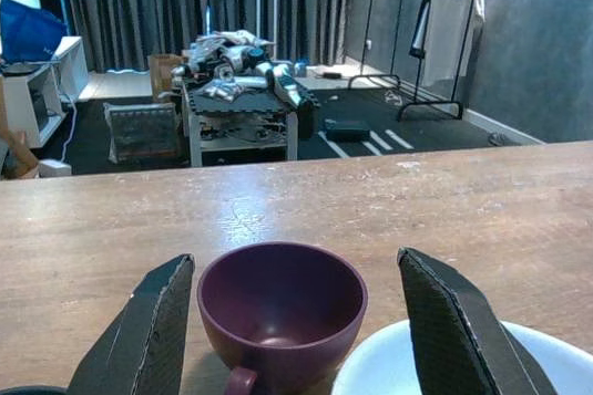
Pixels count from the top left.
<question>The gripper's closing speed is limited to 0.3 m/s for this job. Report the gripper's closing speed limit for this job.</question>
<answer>0.3 m/s</answer>
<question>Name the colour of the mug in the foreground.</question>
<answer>The mug is dark purple.</answer>
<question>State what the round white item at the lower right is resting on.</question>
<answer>It is resting on the wooden table.</answer>
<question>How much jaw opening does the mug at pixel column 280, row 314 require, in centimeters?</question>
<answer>9.0</answer>
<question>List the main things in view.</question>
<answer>Mug, white dish, wooden table, gripper fingers, cluttered workbench, curtains, cardboard box, blue bag</answer>
